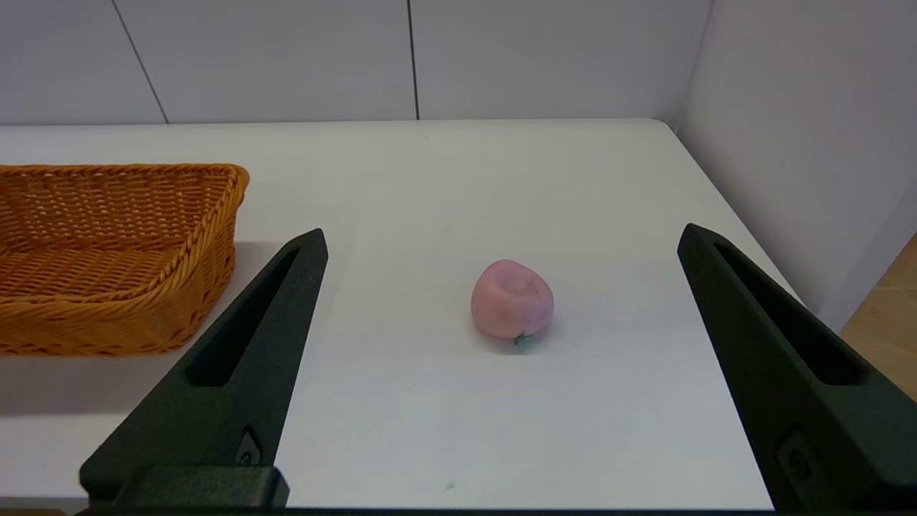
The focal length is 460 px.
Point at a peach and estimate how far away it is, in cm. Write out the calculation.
Position in the image: (512, 300)
Edge pixels: (471, 300), (553, 300)
Size in pixels = 553 - 471 = 82 px
True size ≈ 5.9 cm
Depth = focal length × true size / size in pixels = 460 × 5.9 / 82 = 33.1 cm
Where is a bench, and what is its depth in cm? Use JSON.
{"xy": [459, 165], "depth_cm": 57.7}
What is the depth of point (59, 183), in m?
0.418
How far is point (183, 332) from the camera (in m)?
0.344
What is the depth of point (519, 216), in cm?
48.3
